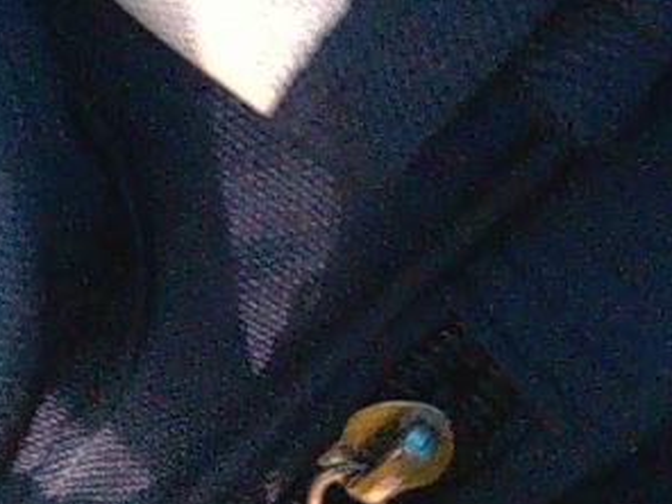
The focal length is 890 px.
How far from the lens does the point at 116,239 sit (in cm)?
8.1

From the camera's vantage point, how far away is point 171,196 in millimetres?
83

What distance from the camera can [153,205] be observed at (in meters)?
0.083

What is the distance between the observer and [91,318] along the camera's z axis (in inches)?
3.22

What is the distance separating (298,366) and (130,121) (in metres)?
0.027

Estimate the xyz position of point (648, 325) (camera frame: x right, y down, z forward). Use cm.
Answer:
(2.7, 0.6, 7.8)

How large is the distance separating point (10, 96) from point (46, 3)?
0.63 inches

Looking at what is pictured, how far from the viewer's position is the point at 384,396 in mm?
84

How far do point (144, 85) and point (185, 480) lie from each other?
1.51 inches

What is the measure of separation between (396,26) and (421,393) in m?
0.035

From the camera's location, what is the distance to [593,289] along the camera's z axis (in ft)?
0.257

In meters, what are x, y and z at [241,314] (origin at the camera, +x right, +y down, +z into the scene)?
(-0.009, 0.006, 0.083)

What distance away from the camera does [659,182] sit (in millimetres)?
76

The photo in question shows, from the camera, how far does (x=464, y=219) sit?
0.079 m

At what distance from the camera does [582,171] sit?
0.253 feet

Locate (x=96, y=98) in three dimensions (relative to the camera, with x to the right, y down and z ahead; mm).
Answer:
(-22, -14, 81)

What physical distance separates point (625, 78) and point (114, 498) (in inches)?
2.46
